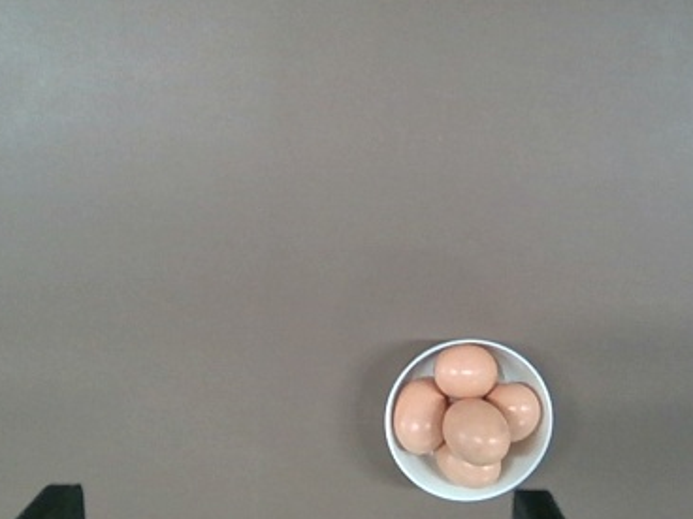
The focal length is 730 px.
The small light-brown oval egg at <420, 405>: how long? close to 2.0 inches
Along the viewing direction, how far away is the top egg at <467, 369>? Somewhere near 20.2 inches.
Can you estimate how wide the small light-brown oval egg at <420, 405> actually is? Just about 1.4 inches.
